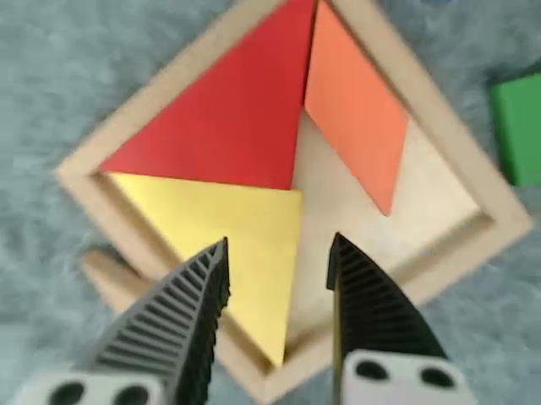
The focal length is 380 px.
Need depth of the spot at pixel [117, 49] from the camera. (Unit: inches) Estimated at 4.8 inches.
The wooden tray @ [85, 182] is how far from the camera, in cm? It's 12.6 centimeters away.
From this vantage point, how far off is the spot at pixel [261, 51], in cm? The camera is 11.6 centimeters from the spot at pixel [261, 51].
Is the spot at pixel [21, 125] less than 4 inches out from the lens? No
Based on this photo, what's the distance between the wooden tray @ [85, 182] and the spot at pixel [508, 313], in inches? Roughly 6.0 inches in a straight line.
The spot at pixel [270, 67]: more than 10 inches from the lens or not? No
